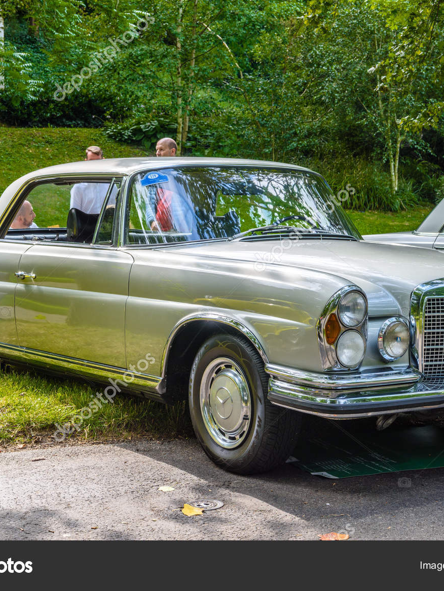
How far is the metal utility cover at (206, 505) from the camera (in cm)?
399.8
